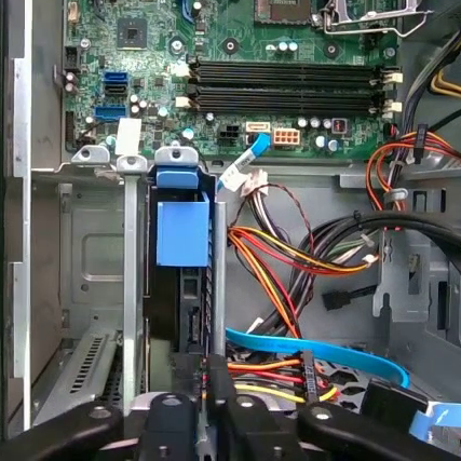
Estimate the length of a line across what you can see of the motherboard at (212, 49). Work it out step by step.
Physical size ≈ 24.5 cm
Edge pixels: (64, 48), (396, 51)
Size in pixels = √((396 - 64)² + (51 - 48)²) = 332 px
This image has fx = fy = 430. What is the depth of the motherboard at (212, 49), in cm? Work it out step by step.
Depth = focal length · physical size / size in pixels = 430 · 24.5 / 332 = 31.7 cm
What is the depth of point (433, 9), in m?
0.290
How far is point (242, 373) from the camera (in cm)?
17.7
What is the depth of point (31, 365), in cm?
16.6
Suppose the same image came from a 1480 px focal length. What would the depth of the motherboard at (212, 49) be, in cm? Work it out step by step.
Depth = focal length · physical size / size in pixels = 1480 · 24.5 / 332 = 109.2 cm
